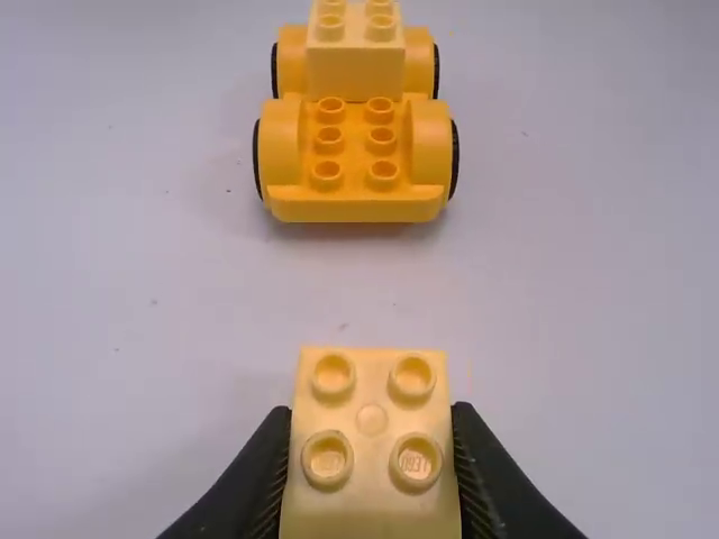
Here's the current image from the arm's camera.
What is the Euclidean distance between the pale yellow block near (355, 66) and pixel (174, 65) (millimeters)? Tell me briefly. Somewhere around 106 millimetres.
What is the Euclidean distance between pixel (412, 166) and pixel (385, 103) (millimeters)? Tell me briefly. Somewhere around 34 millimetres.
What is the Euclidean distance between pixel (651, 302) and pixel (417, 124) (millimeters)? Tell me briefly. Somewhere around 87 millimetres.
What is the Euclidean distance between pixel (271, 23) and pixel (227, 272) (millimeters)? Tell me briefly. Somewhere around 158 millimetres.
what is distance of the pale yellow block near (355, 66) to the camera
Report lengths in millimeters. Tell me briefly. Somewhere near 142 millimetres.
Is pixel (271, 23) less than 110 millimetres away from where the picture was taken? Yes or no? no
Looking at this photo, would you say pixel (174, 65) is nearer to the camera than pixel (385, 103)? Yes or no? no
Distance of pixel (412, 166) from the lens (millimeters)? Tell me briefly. 126 millimetres.
